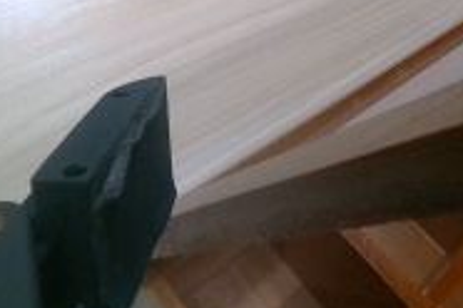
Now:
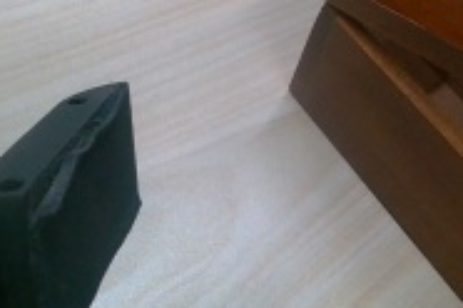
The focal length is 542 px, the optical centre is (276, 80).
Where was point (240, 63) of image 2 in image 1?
hidden
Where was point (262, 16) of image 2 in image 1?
hidden
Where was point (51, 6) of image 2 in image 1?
out of view
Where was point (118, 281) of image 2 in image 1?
out of view
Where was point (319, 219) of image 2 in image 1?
out of view
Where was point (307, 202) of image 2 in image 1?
out of view
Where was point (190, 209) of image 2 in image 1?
out of view
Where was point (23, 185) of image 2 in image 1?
on the gripper
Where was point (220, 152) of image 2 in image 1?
out of view
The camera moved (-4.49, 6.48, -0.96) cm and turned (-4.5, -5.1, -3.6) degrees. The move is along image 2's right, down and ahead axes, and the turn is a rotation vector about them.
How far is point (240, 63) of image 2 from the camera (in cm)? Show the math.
Match in image 1: hidden, so can't triangulate
Depth ~ 22.2 cm
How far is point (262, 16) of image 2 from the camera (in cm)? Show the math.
Match in image 1: hidden, so can't triangulate
Depth ~ 24.0 cm
